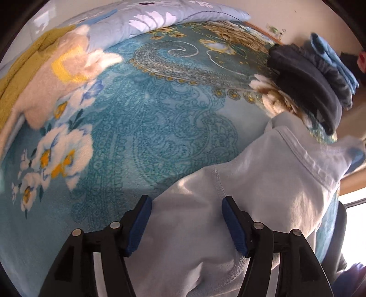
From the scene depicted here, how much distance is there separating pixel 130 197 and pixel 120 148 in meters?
0.05

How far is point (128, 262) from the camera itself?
9.0cm

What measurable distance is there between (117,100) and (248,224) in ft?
0.60

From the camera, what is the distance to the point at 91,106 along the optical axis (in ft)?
0.46

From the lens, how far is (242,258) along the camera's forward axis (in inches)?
3.56

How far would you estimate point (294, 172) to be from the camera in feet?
0.40

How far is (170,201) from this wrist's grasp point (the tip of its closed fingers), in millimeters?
19

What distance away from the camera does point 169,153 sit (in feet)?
0.44

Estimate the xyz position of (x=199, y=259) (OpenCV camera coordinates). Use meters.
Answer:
(0.012, 0.081, 0.095)

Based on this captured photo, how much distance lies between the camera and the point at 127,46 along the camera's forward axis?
0.620 ft

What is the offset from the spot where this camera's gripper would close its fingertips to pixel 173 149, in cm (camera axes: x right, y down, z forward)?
(-1.1, -4.5, 0.7)

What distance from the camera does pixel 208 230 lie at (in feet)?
0.35

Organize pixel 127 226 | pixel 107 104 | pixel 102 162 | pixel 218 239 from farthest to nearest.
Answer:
pixel 107 104 → pixel 102 162 → pixel 218 239 → pixel 127 226

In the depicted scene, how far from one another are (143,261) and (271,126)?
0.21 m

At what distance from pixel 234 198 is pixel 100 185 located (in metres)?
0.13

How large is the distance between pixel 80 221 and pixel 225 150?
0.17 m

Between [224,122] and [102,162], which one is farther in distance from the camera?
[224,122]

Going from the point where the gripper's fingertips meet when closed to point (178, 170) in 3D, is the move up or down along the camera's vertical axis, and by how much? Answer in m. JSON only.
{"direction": "up", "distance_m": 0.026}

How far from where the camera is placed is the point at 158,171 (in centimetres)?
12.8

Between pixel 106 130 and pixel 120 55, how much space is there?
162 millimetres

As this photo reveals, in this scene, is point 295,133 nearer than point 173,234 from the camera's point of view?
No

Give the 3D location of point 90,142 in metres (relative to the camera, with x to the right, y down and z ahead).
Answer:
(-0.102, -0.020, 0.127)

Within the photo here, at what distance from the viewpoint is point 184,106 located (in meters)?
0.16

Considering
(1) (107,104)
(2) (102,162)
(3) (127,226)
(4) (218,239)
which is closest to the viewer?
(3) (127,226)

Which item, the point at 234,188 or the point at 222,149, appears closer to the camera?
the point at 234,188

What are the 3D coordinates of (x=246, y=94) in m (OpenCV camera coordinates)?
(0.094, -0.101, 0.183)

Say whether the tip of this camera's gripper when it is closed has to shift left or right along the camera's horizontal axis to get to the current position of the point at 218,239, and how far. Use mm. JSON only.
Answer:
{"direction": "right", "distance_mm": 28}
